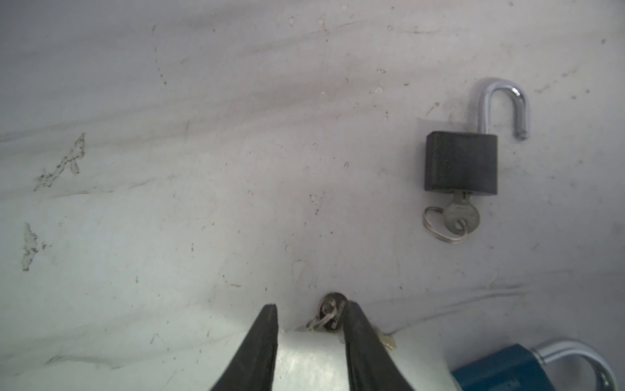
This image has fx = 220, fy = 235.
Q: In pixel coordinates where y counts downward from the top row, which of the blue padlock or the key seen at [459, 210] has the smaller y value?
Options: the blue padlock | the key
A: the key
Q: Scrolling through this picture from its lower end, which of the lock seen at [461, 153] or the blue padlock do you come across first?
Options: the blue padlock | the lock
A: the blue padlock
